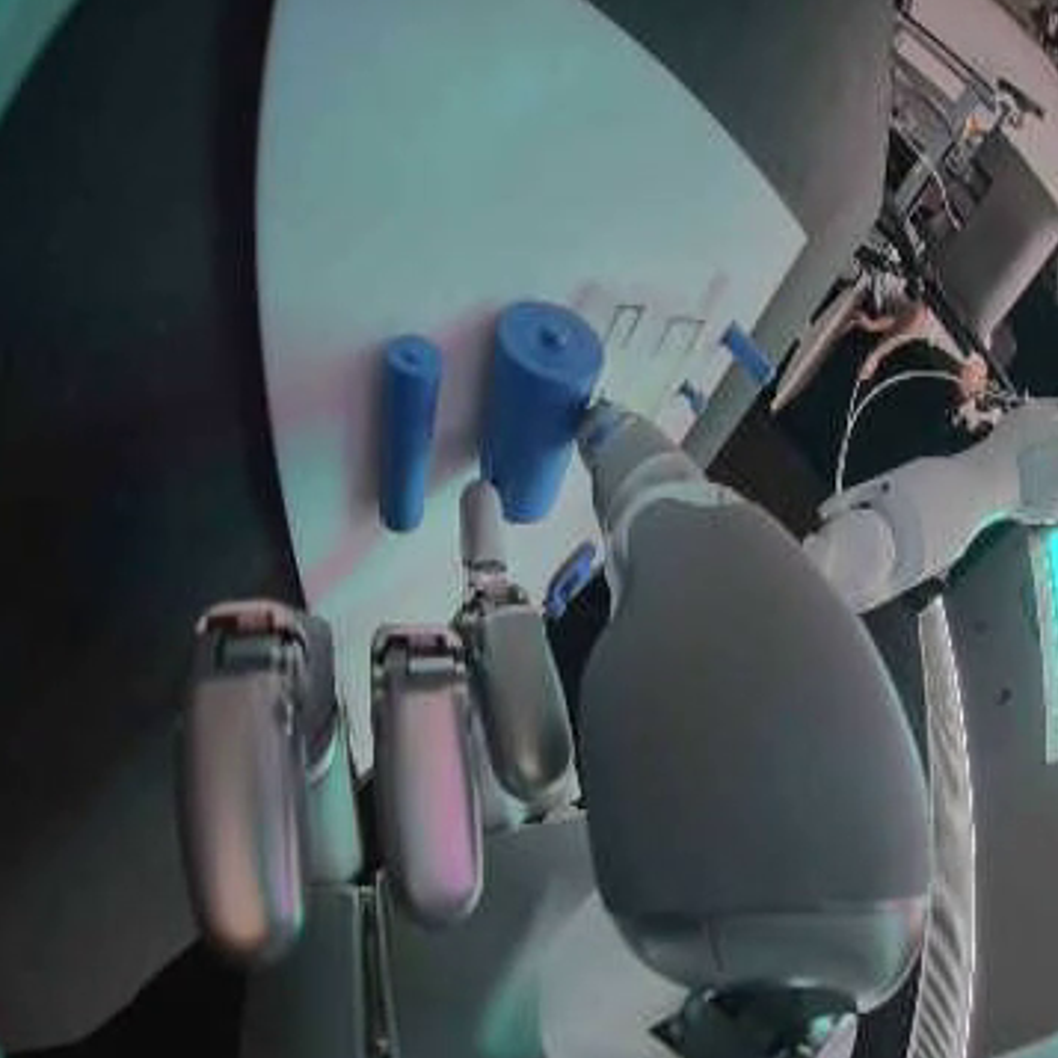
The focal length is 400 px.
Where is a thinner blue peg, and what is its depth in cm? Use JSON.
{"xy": [407, 425], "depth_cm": 9.2}
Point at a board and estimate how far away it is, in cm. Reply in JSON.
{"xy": [469, 146], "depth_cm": 6.5}
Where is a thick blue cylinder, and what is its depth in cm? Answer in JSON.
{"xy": [537, 401], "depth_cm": 11.3}
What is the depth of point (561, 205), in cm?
9.4
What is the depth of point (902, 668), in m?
2.05
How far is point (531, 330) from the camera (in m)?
0.11
